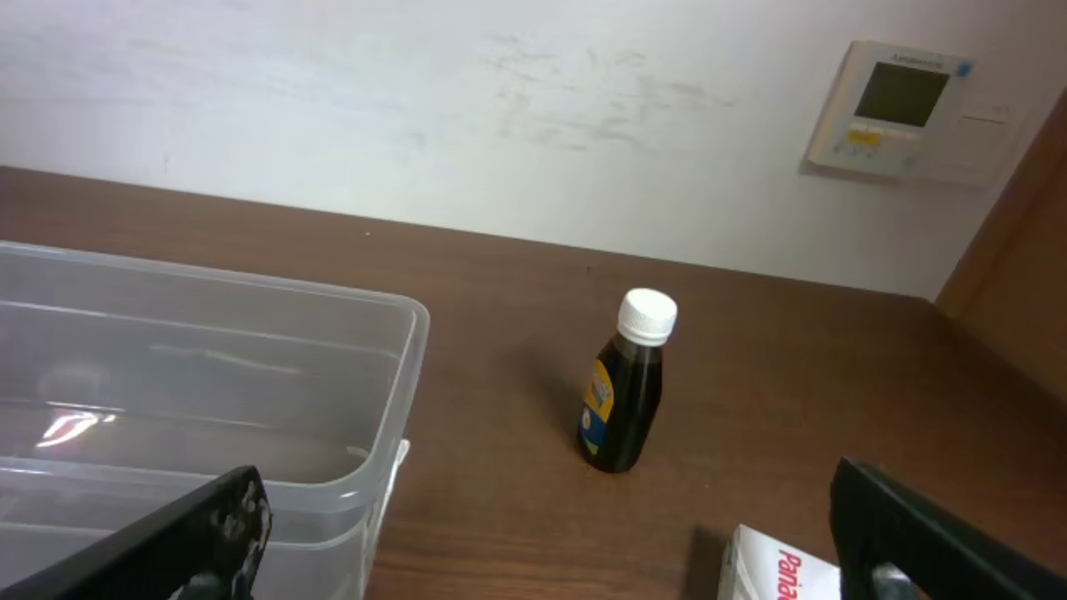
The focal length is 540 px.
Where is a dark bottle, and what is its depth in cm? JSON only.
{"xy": [627, 369], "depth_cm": 30.5}
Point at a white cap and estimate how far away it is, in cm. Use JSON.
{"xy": [651, 309], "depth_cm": 29.4}
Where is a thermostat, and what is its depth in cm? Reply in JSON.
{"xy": [891, 110], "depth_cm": 58.7}
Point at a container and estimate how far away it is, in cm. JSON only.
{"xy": [187, 372], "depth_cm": 29.6}
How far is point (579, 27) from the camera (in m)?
0.537
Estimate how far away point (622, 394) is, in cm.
31.0
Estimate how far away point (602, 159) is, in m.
0.603
